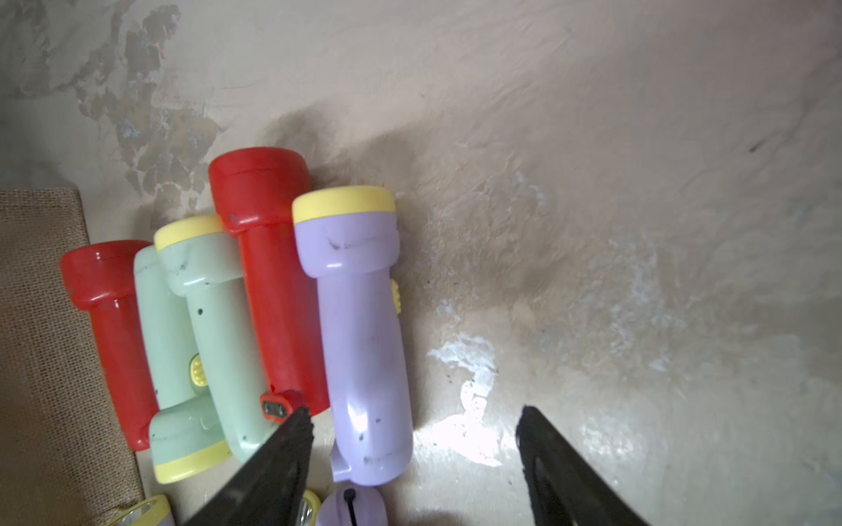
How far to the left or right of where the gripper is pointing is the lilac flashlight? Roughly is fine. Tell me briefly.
Probably 24 mm left.
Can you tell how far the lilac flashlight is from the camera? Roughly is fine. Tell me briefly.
Somewhere near 125 mm.
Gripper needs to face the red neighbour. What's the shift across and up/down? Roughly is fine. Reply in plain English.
Needs 68 mm left and 17 mm up to point at the red neighbour.
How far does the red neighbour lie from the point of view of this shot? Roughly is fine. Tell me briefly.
Depth: 139 mm.
